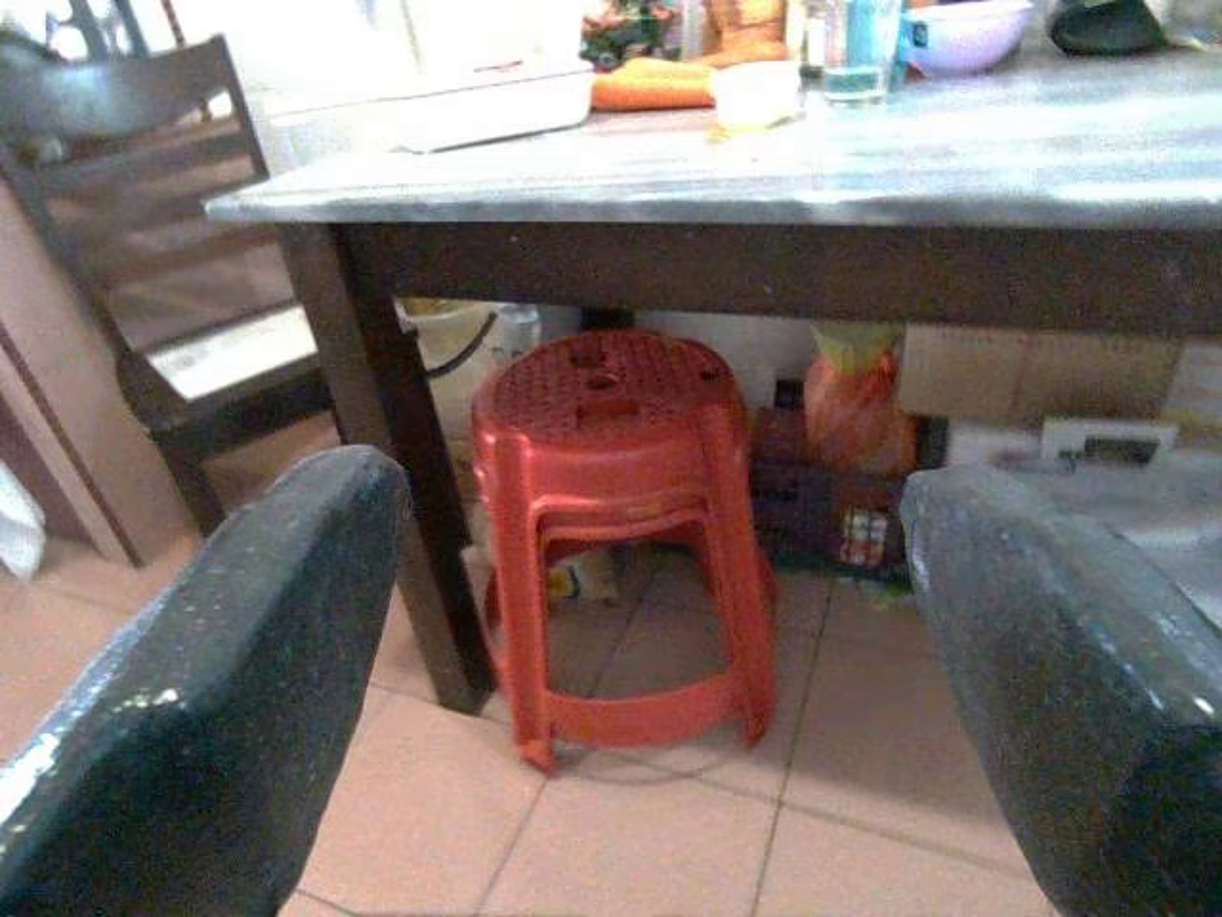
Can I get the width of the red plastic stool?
Around 28.5 centimeters.
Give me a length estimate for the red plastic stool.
Around 49.6 centimeters.
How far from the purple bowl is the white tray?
Around 50.6 centimeters.
